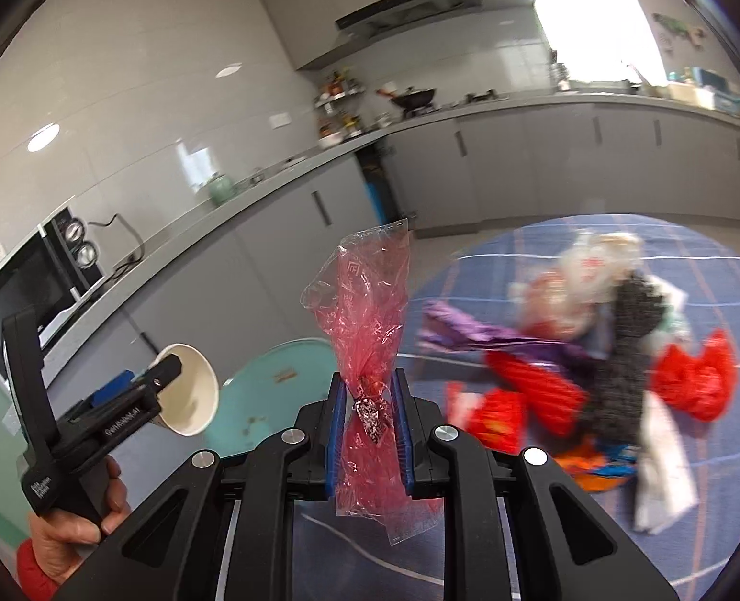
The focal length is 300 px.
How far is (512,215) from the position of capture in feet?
5.278

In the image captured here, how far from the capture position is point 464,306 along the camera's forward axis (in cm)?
32.4

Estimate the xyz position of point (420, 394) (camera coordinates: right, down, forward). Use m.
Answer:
(0.045, 0.082, 0.248)

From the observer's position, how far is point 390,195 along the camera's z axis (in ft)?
6.099

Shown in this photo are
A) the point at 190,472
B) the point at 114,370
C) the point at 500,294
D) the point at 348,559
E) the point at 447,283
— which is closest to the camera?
the point at 190,472

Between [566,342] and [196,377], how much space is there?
299 mm

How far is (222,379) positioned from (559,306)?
0.809 metres

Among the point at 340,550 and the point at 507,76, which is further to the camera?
the point at 507,76

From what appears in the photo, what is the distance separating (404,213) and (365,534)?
1912 mm

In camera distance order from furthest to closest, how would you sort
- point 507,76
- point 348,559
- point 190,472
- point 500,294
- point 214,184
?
point 507,76 > point 214,184 > point 500,294 > point 348,559 > point 190,472

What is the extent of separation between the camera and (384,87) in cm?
184.1

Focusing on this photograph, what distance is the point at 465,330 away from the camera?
0.731 ft

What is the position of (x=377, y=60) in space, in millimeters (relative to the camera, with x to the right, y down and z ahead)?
(71, -1829, 1704)

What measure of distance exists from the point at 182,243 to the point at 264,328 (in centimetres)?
37.7

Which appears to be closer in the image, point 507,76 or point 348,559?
point 348,559

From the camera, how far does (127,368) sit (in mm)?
499

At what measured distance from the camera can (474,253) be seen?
405 mm

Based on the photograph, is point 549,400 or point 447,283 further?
point 447,283

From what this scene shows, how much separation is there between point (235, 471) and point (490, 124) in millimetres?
1754

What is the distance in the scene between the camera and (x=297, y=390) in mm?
452

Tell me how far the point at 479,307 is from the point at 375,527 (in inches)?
9.60

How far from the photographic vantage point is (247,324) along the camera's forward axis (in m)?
0.826

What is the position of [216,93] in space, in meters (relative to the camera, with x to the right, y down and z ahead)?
(-0.851, -1.170, 1.190)
